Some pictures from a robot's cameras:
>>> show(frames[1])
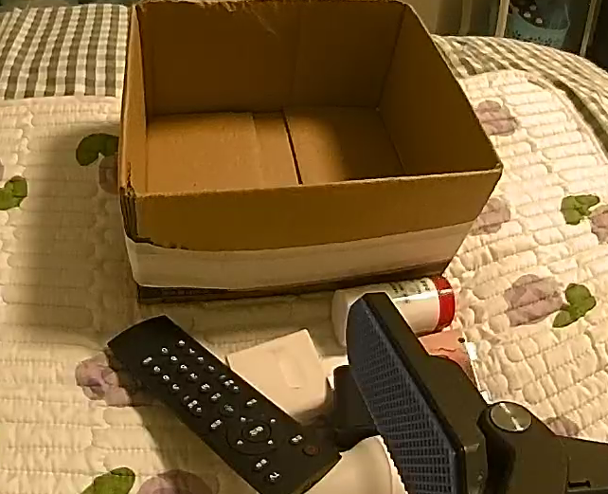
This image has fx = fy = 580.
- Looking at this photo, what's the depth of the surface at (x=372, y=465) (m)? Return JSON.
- {"estimate_m": 0.274}
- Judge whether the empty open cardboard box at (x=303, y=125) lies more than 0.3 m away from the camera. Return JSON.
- {"estimate": true}
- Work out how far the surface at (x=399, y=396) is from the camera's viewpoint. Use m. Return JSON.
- {"estimate_m": 0.101}
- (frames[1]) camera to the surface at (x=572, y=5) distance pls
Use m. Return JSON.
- {"estimate_m": 2.251}
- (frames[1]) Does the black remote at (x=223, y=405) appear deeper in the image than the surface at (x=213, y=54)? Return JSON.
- {"estimate": false}
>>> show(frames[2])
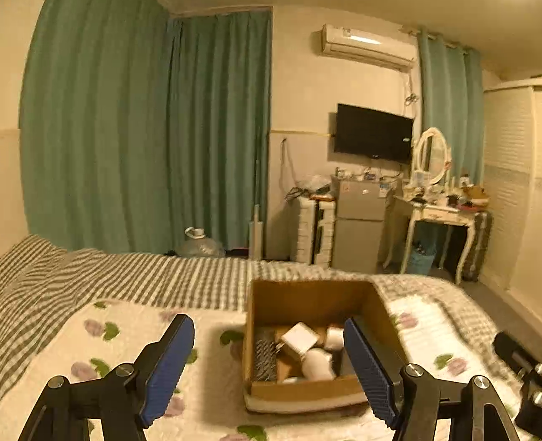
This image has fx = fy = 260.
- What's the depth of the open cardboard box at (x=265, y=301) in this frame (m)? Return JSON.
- {"estimate_m": 0.414}
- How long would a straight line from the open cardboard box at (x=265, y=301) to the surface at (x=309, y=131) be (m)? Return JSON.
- {"estimate_m": 1.965}
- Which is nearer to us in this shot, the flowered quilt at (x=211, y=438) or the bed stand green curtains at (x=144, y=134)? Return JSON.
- {"estimate": "flowered quilt"}
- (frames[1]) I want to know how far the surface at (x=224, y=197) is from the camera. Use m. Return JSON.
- {"estimate_m": 0.286}
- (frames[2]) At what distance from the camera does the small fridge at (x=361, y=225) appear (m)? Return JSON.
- {"estimate_m": 1.912}
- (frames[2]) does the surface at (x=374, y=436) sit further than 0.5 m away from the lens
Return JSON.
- {"estimate": false}
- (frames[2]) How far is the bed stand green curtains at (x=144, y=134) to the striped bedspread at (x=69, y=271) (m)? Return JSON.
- {"estimate_m": 1.505}
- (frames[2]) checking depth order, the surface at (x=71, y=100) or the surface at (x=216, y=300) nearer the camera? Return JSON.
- {"estimate": "surface at (x=216, y=300)"}
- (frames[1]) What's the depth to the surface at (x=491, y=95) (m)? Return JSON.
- {"estimate_m": 0.536}
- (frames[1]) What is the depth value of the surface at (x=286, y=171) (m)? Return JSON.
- {"estimate_m": 0.448}
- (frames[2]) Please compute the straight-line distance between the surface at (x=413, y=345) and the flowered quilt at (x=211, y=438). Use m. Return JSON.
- {"estimate_m": 0.383}
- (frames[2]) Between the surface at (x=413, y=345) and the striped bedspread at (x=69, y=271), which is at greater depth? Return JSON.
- {"estimate": "striped bedspread at (x=69, y=271)"}
